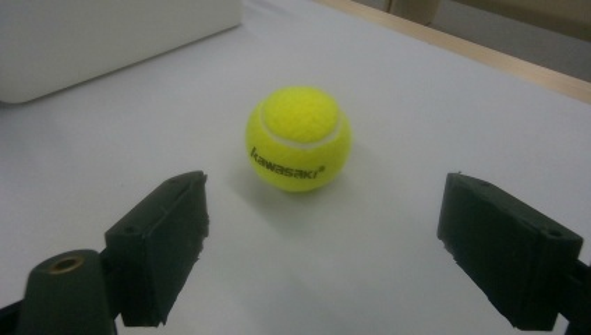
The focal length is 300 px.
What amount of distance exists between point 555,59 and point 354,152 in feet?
6.12

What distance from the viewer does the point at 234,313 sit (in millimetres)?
157

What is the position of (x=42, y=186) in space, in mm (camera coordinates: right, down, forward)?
(-174, 13, 207)

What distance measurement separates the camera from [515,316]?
7.0 cm

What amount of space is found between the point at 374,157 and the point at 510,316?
0.555 feet

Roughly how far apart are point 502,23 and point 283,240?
2526 millimetres

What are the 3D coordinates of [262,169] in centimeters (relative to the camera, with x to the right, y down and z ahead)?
(-1.9, 0.1, 18.0)

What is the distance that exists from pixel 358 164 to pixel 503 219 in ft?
0.51

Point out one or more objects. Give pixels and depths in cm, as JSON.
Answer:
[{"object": "ball", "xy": [298, 138], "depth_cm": 16.4}]

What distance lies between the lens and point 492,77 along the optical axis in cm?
31.6

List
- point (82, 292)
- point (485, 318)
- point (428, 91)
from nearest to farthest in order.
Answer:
point (82, 292) < point (485, 318) < point (428, 91)

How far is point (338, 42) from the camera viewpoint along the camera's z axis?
35.8cm

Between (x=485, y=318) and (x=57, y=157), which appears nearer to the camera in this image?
(x=485, y=318)

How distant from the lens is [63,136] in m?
0.24

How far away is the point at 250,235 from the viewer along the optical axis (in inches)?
7.37

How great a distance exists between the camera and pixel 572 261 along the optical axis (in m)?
0.06

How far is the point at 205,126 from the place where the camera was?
0.830 ft

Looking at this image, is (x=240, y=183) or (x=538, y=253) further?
(x=240, y=183)
